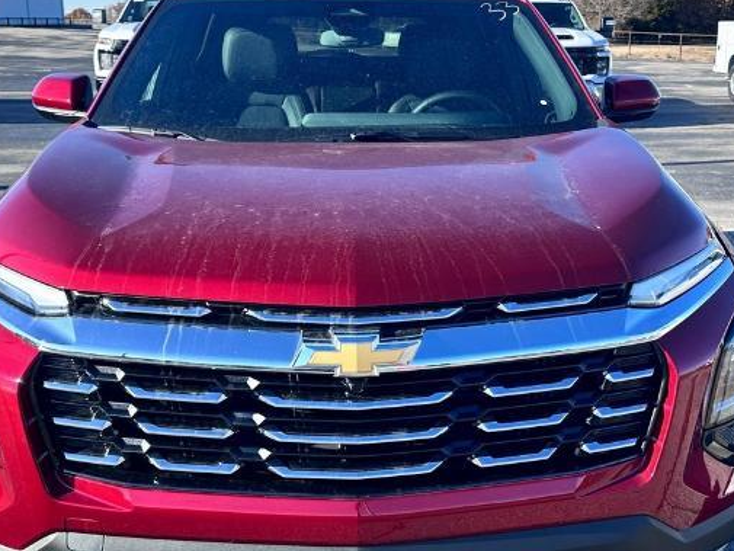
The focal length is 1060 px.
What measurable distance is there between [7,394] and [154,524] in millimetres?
421

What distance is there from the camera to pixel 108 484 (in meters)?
2.28

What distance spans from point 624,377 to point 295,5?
2.39 meters

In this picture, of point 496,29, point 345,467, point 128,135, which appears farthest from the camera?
point 496,29

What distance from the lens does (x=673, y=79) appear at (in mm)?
30114

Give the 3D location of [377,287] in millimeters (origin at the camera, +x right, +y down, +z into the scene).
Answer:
(22, 24, 2199)

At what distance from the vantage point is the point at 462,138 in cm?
339

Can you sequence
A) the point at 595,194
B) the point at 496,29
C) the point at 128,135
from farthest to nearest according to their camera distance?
the point at 496,29, the point at 128,135, the point at 595,194

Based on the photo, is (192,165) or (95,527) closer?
(95,527)

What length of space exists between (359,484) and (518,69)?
85.1 inches

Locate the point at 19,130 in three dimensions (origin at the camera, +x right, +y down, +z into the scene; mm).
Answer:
(-5102, -2145, 15664)

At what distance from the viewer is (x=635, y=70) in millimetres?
34202

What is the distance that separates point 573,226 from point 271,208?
725 millimetres

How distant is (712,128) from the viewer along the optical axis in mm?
16434

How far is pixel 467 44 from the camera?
13.1 feet

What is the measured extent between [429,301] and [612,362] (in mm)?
430

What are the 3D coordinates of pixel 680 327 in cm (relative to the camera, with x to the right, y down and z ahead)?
(70, 12, 234)

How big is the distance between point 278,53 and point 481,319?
1.97 meters

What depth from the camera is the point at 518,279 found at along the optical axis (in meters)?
2.25

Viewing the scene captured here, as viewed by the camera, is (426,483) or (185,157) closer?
(426,483)

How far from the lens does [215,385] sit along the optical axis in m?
2.21

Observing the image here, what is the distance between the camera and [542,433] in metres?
2.27

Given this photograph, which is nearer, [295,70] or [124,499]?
[124,499]
